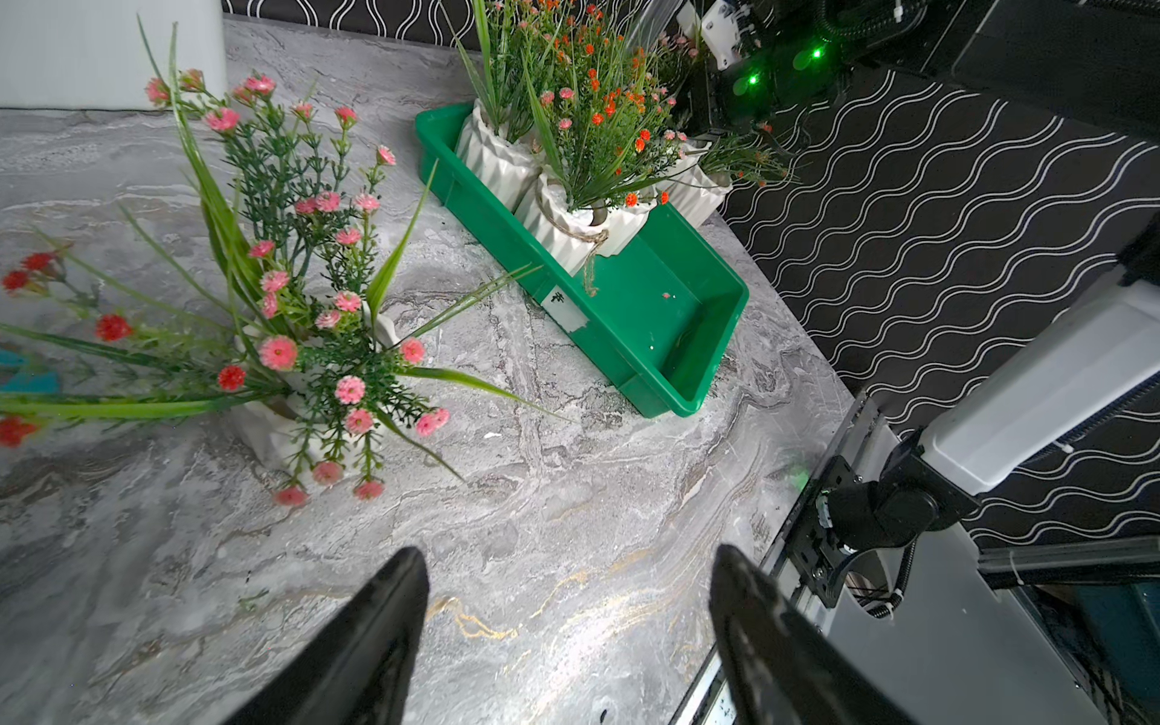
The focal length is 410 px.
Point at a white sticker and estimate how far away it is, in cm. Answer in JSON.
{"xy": [565, 307], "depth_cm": 40.2}
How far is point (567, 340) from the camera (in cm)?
42.5
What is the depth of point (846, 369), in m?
0.721
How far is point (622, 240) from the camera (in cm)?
48.6
